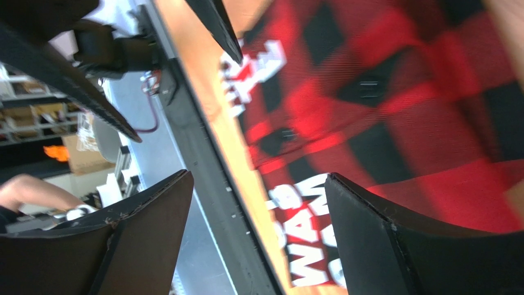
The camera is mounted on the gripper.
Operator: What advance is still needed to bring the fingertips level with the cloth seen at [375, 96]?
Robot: Roughly 5.3 cm.
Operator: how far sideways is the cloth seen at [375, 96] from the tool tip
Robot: Right by 7.7 cm.
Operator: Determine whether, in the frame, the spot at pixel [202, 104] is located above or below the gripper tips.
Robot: Above.
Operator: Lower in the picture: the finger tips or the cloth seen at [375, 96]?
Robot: The finger tips.
